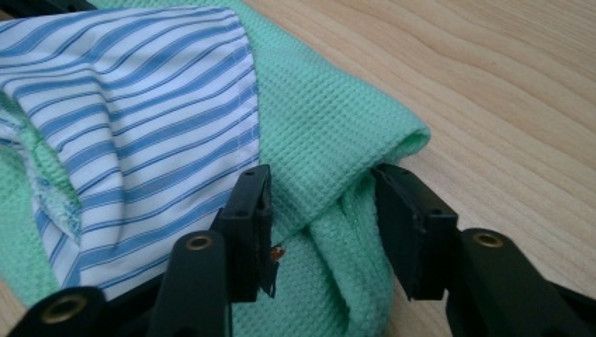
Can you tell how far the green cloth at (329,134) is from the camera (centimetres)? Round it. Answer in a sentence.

Its depth is about 9 cm.

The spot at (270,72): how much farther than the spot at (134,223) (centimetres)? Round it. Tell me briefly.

Roughly 2 cm.

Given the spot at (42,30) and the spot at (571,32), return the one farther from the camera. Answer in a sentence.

I'd go with the spot at (571,32).

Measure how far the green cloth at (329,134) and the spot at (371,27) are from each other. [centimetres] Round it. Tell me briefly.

Best guess: 9 cm.

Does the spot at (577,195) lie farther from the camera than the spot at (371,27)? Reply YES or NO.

NO

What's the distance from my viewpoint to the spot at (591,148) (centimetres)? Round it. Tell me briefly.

Somewhere near 12 cm.

